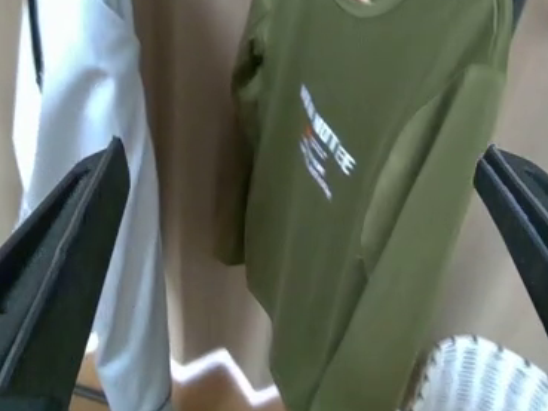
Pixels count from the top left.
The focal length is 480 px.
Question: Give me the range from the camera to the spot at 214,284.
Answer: 1.038 m

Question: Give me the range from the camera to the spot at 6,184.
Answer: 1.001 m

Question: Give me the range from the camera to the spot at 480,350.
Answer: 0.821 m

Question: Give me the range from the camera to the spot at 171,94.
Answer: 0.787 m

